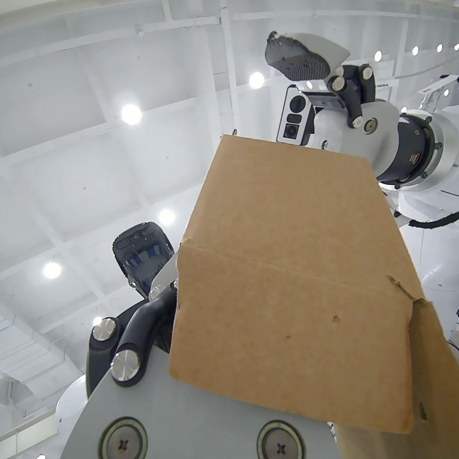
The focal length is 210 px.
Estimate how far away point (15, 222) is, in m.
3.40
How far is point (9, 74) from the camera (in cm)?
257.8
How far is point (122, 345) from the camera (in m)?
0.07
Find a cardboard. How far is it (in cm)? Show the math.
Position in the image: (292, 316)
Opposite edges: (177, 263), (412, 300)
Size in pixels = √((412 - 177)² + (300 - 263)²) = 238 px
True size ≈ 6.9 cm
Distance = focal length × true size / size in pixels = 210 × 6.9 / 238 = 6.1 cm
